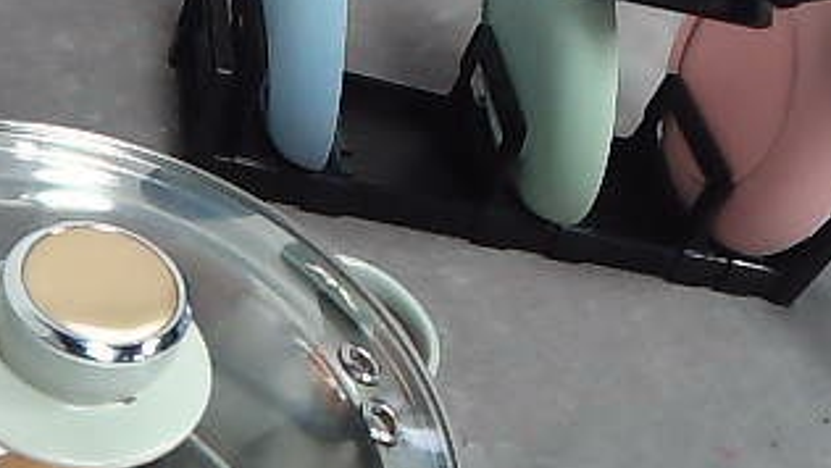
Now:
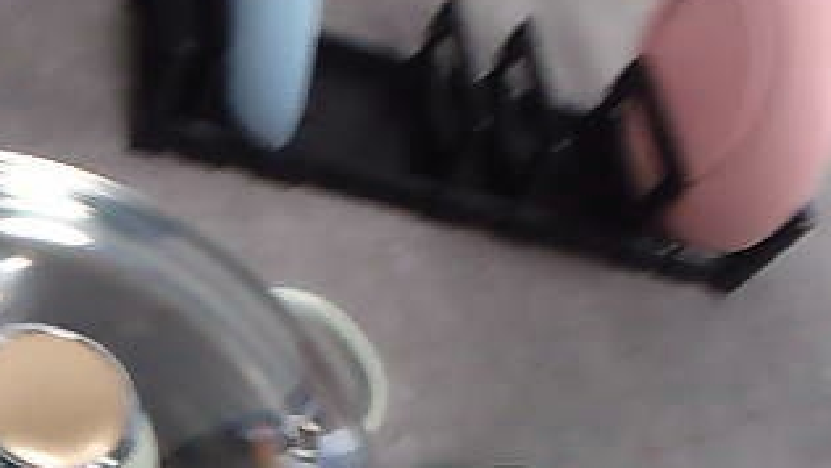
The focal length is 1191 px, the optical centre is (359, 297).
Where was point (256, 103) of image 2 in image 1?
[296, 126]
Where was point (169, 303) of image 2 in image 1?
[219, 268]
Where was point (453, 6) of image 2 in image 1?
[483, 33]
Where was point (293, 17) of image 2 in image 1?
[325, 27]
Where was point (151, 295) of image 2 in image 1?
[201, 261]
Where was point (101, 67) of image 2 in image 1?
[146, 114]
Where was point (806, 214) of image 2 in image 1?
out of view
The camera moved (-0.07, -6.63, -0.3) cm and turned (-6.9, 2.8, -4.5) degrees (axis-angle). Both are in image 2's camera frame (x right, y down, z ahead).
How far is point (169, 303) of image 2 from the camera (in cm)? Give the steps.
In image 1: (219, 268)
Lens distortion: small
With the camera's turn undone = (219, 268) rotated by (6.9, -2.8, 4.5) degrees = (166, 109)
Shift in y = 109 - 303 = -194 px
Pixels from centre = 109 - 297 = -188 px
Depth = (focal length · move down - pixels from centre · move ahead) / shift = (1191 · (-6.63) - (-188) · (-0.3)) / (-194) = (-7896.33 - 56.4) / (-194) = -7952.73 / (-194) = 41.0 cm
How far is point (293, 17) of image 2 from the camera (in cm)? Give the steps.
In image 1: (325, 27)
Lens distortion: small
With the camera's turn undone = (325, 27) rotated by (6.9, -2.8, 4.5) degrees = (292, -134)
Shift in y = -134 - 17 = -151 px
Pixels from centre = -134 - 297 = -431 px
Depth = (focal length · move down - pixels from centre · move ahead) / shift = (1191 · (-6.63) - (-431) · (-0.3)) / (-151) = (-7896.33 - 129.3) / (-151) = -8025.63 / (-151) = 53.1 cm
